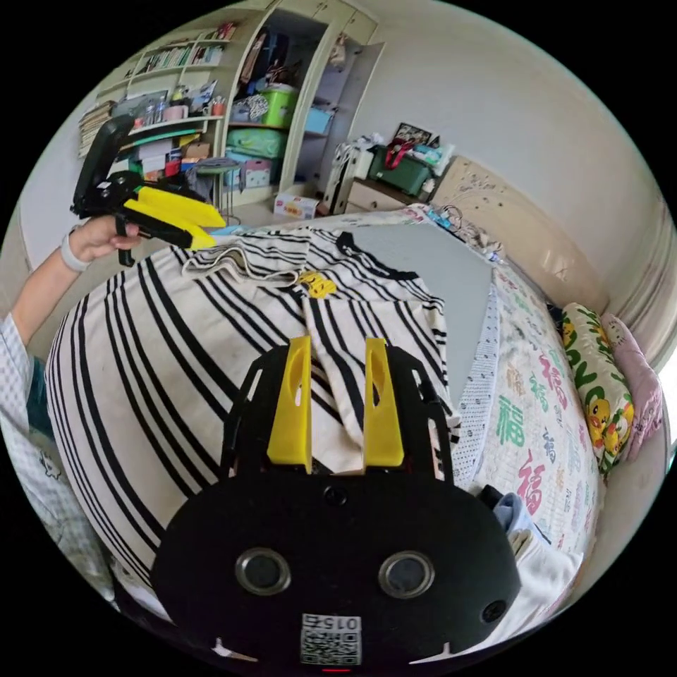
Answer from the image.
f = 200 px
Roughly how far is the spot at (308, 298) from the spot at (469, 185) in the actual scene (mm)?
About 1872 millimeters
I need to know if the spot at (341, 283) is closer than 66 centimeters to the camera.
Yes
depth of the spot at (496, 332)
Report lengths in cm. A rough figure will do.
About 42 centimeters
